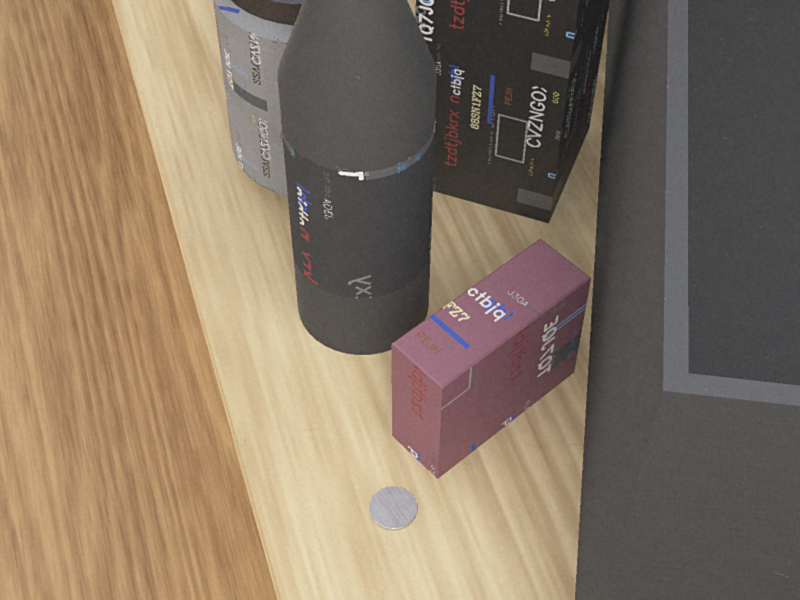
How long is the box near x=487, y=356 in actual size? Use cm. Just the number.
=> 10.2
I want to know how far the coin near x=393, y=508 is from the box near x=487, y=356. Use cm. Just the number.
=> 7.8
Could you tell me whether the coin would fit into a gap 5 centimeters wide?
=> yes
